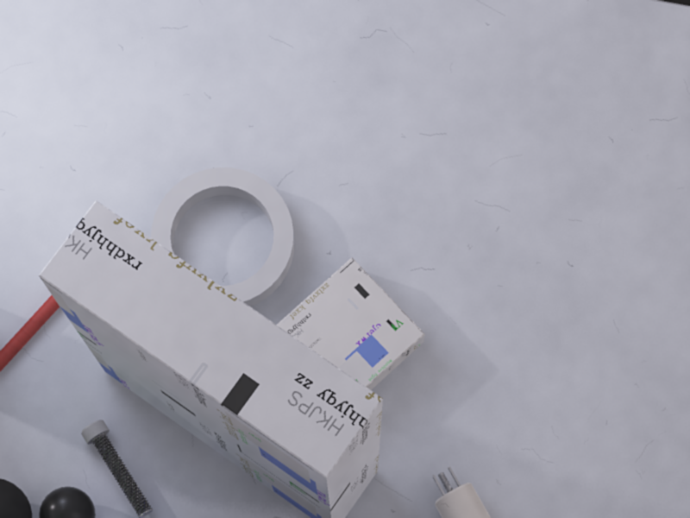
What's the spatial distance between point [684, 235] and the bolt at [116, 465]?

about 0.45 m

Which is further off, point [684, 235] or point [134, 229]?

point [684, 235]

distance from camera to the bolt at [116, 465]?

about 1.36 m

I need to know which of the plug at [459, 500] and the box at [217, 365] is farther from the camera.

the plug

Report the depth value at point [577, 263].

about 1.41 m

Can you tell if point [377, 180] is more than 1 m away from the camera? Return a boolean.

true

